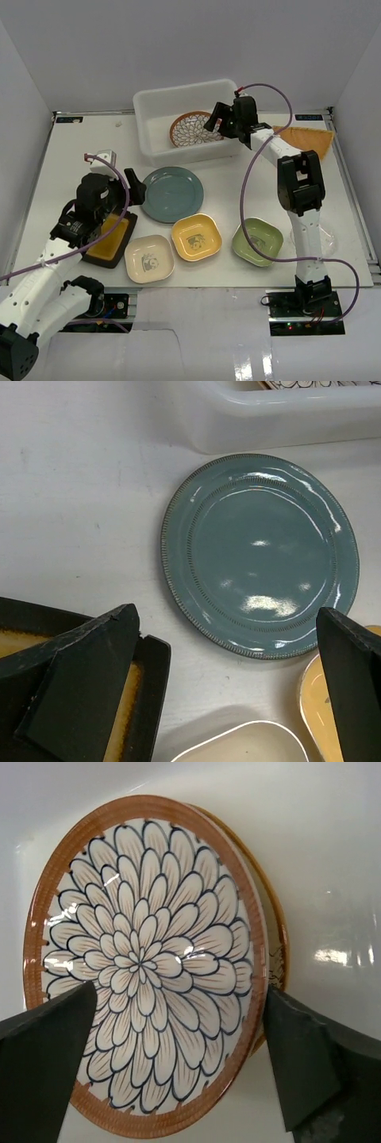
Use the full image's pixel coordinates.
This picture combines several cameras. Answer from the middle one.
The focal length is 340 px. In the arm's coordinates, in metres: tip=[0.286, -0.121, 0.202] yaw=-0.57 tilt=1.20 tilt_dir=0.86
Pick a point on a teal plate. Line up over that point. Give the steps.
Teal plate: at (261, 550)
Spot straight below the gripper: (168, 645)
Gap right in the image ≈ 0.090 m
Gap up in the image ≈ 0.102 m
Image right, in the arm's axes = (cos(yaw), sin(yaw)) = (cos(-0.57), sin(-0.57)) = (0.842, -0.540)
Image up, in the arm's axes = (-sin(yaw), cos(yaw)) = (0.540, 0.842)
Move = gap right · image right + gap up · image up = 0.090 · (0.842, -0.540) + 0.102 · (0.540, 0.842) = (0.131, 0.037) m
New position = tip + move = (0.286, -0.121) + (0.131, 0.037) = (0.417, -0.084) m
Distance to move = √(0.131² + 0.037²) = 0.136 m
Lined up before moving (within 0.02 m)? 0.136 ≥ 0.02, so no
